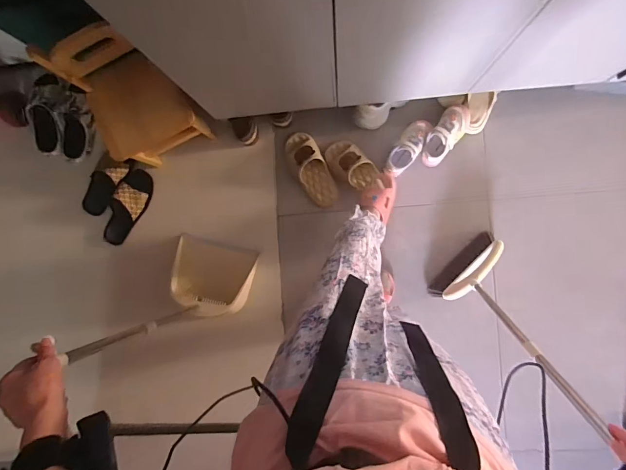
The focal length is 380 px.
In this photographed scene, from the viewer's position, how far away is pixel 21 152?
4.981 ft

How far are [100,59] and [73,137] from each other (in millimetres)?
411

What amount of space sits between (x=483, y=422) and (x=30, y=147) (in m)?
1.826

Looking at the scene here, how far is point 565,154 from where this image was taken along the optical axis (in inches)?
48.18

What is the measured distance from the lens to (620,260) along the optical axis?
1192mm

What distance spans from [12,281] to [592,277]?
212.1 centimetres

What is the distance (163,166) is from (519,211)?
1.175m

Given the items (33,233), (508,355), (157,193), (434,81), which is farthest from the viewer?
(33,233)

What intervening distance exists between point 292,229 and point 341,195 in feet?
0.648

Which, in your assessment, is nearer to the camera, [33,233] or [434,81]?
[434,81]

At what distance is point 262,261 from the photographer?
4.165 ft

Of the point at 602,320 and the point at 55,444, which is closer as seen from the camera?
the point at 55,444

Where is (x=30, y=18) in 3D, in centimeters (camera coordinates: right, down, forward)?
(-69.0, -52.9, 91.9)

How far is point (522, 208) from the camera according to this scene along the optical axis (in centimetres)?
122.9

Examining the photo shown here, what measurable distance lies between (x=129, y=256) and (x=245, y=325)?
465 millimetres

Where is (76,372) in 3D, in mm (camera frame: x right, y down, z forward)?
(-722, 420, 1151)

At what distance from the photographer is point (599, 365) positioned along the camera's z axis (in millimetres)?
1171

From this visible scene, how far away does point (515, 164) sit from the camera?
1.217 meters

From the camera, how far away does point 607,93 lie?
1183 mm

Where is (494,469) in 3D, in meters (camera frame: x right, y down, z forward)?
(0.164, 0.213, 0.348)

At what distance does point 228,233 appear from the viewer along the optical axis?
4.198ft

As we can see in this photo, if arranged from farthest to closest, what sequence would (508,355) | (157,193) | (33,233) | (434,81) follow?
(33,233) → (157,193) → (508,355) → (434,81)
